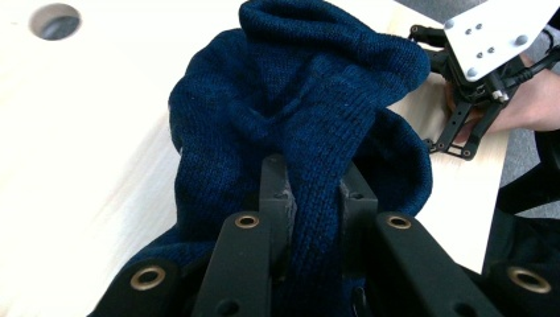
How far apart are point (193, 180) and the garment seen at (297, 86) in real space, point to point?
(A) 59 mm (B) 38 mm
A
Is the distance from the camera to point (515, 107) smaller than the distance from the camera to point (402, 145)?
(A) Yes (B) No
B
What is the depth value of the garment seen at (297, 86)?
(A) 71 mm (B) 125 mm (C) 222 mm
B
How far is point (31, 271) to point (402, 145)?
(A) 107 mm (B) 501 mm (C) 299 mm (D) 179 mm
C
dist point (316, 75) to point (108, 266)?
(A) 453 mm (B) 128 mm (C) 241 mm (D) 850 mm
C
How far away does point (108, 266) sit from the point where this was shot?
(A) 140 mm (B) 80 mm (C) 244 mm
C
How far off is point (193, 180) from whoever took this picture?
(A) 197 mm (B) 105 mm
B
